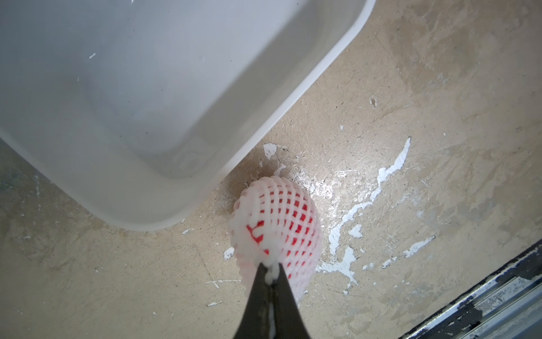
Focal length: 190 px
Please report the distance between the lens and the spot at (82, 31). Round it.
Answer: 15 centimetres
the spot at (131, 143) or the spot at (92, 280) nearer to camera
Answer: the spot at (131, 143)
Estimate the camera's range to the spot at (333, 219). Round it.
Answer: 21 centimetres
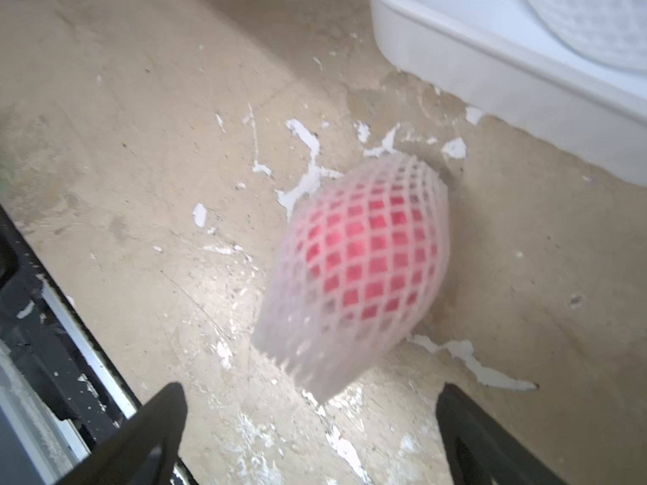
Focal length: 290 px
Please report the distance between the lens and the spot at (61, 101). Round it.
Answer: 26 centimetres
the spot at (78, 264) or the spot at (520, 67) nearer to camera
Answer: the spot at (520, 67)
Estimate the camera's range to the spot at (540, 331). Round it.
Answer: 18 centimetres
